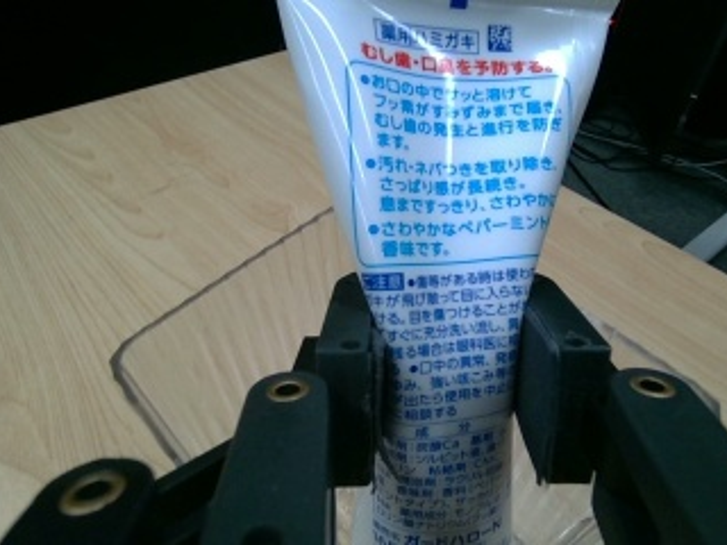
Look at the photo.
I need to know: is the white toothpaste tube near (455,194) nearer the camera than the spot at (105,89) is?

Yep.

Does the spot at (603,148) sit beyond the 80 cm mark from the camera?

Yep.

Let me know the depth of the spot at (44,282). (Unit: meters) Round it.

Approx. 0.29 m.

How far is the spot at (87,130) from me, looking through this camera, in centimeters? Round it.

Approx. 41 cm.

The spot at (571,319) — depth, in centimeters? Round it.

Approx. 8 cm.

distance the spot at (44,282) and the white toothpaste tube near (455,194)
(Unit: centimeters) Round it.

Approx. 29 cm.

